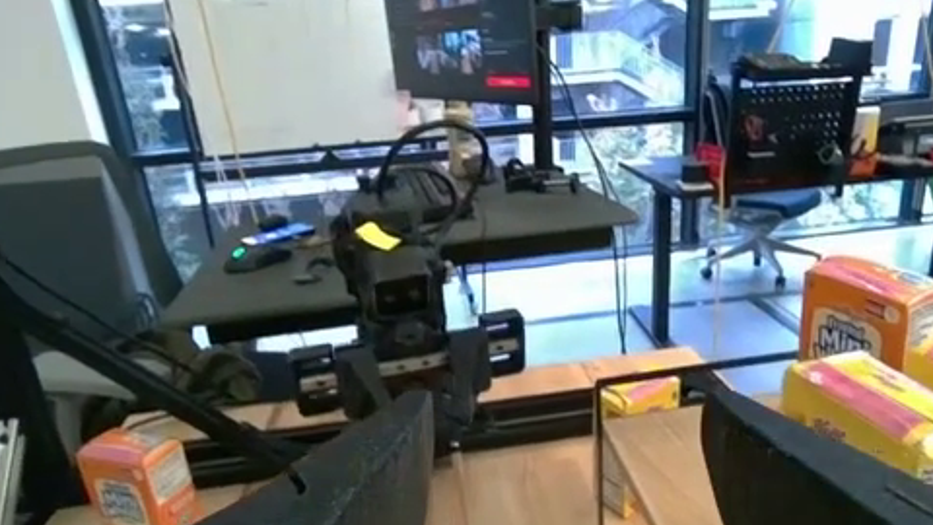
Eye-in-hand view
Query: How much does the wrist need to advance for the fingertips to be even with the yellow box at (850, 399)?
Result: 125 mm
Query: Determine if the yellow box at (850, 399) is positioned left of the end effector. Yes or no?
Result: no
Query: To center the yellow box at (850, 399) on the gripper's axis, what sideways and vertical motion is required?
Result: right by 121 mm, down by 67 mm
